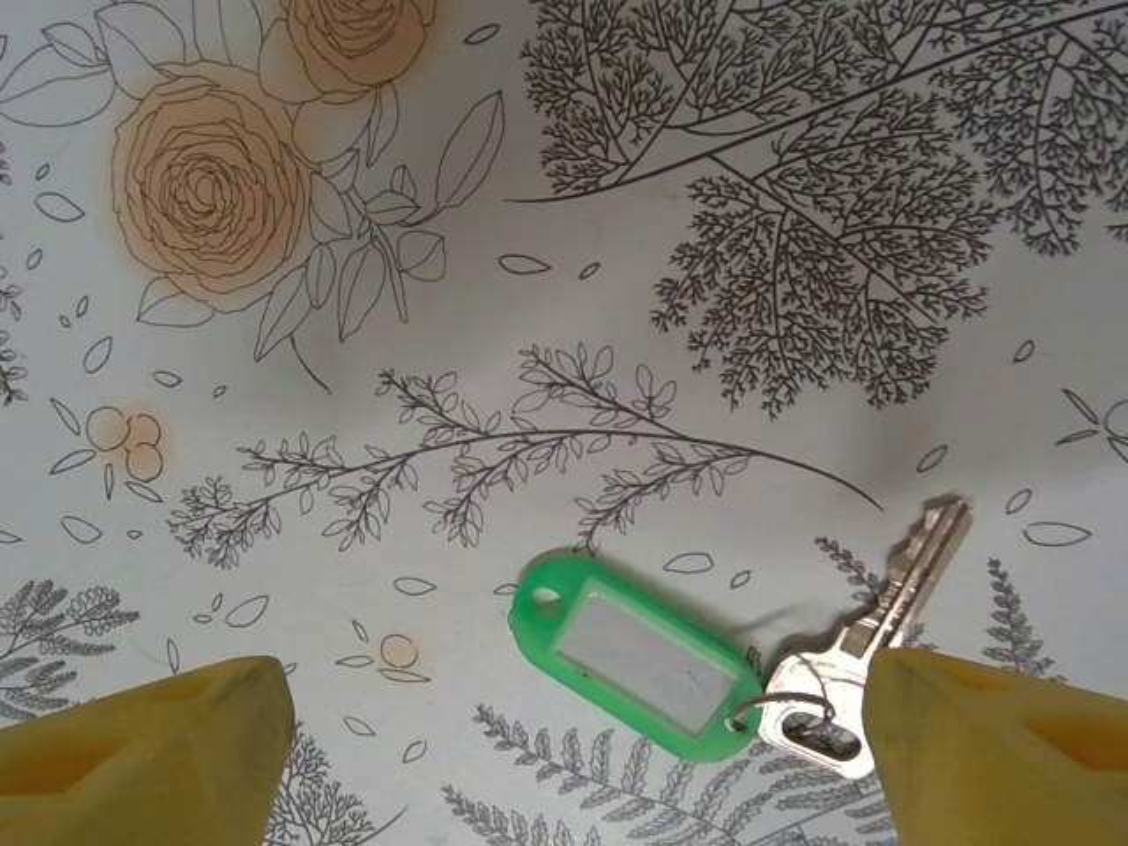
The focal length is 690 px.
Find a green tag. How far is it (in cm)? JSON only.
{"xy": [628, 653], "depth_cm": 12.6}
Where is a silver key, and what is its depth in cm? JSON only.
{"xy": [832, 677], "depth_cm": 12.1}
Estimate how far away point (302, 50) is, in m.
0.117
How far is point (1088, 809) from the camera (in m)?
0.056
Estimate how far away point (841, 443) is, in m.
0.115
